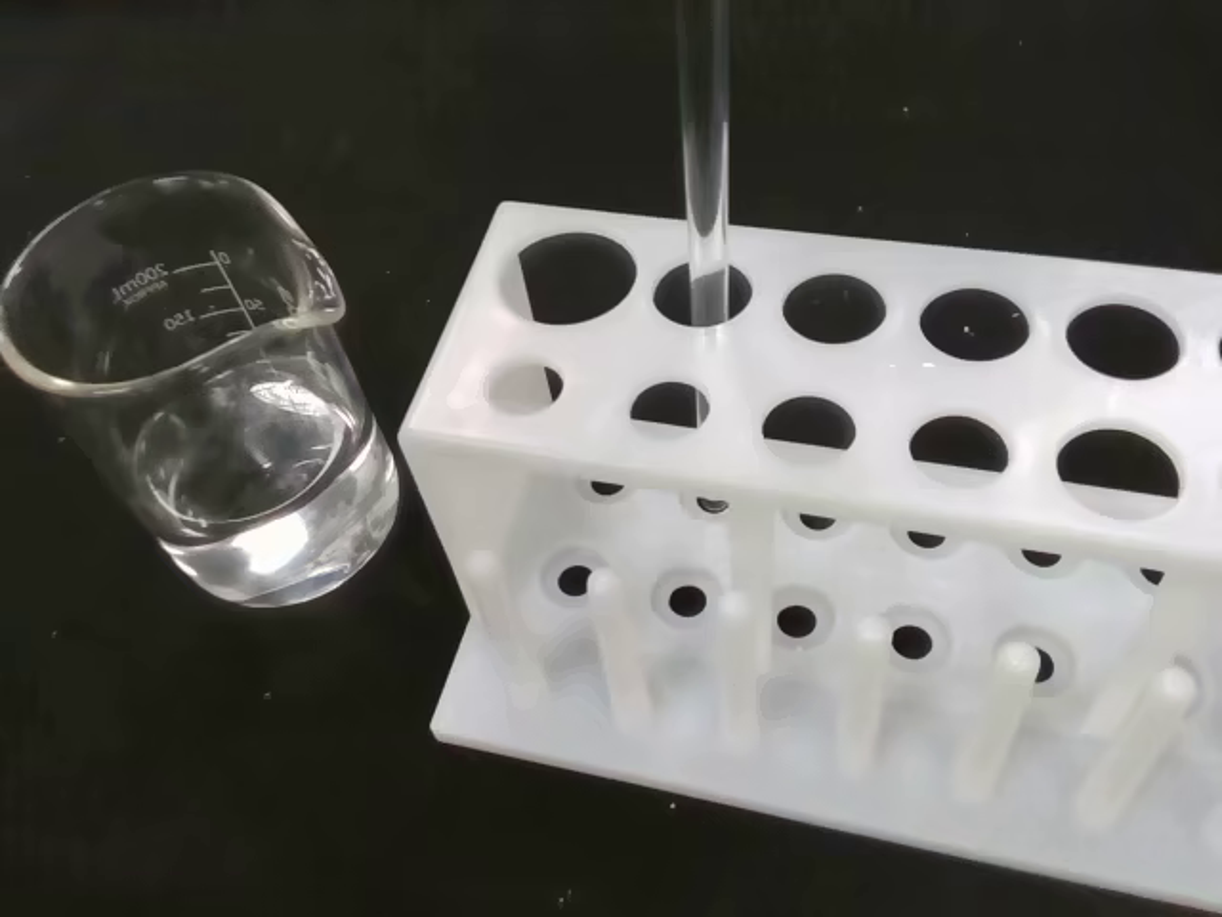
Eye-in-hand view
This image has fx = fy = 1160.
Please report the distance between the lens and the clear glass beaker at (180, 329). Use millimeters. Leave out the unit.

309

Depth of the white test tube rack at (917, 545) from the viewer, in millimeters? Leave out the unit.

303

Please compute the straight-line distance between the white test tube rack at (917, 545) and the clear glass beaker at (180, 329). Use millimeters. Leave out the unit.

201

